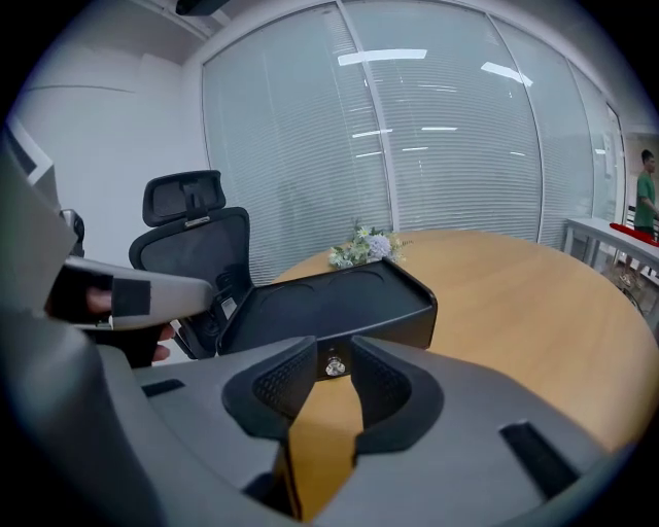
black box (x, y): (330, 305)
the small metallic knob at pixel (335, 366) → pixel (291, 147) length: 35.4 in.
